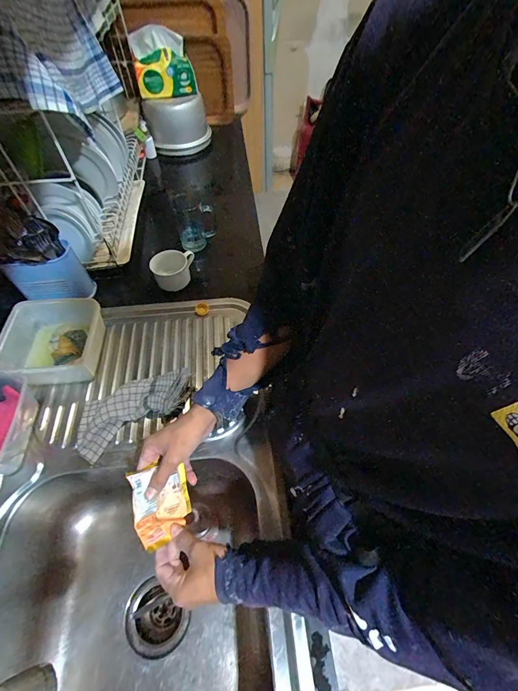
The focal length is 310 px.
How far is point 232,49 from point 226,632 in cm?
172.4

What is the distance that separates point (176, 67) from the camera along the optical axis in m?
1.001

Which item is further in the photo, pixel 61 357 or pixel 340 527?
pixel 61 357

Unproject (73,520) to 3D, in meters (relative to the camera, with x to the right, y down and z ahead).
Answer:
(-0.377, 0.354, 0.629)

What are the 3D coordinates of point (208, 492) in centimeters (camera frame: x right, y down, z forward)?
(-10.8, 31.7, 66.8)

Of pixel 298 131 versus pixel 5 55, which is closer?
pixel 5 55

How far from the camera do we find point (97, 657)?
0.554 metres

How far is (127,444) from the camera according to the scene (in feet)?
1.846

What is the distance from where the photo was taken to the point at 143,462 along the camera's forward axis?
0.463 m

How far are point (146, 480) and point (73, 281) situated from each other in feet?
1.716

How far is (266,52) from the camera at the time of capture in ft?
4.018

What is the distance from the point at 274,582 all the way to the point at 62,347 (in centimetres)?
55.3

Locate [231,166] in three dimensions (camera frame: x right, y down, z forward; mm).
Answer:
(-124, -796, 1384)

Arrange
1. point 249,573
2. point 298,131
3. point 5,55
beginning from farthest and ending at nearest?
point 298,131 → point 5,55 → point 249,573

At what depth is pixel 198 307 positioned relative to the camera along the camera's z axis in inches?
28.75

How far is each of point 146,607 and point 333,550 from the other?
1.590ft

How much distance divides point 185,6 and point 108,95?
726 millimetres

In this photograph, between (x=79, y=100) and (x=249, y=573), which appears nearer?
(x=249, y=573)

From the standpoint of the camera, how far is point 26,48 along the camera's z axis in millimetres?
427

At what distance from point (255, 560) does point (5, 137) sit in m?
0.783

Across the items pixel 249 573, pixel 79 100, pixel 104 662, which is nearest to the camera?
pixel 249 573

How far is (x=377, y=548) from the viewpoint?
295 mm

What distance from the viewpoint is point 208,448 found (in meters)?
0.560
